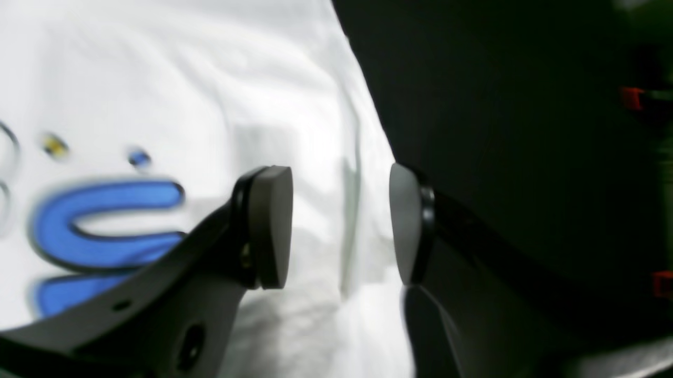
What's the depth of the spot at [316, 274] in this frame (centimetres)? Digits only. 18.7
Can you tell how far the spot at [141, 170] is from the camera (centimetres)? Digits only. 15.7
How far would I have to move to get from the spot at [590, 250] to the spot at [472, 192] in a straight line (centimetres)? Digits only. 15.0
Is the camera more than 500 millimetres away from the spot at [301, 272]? no
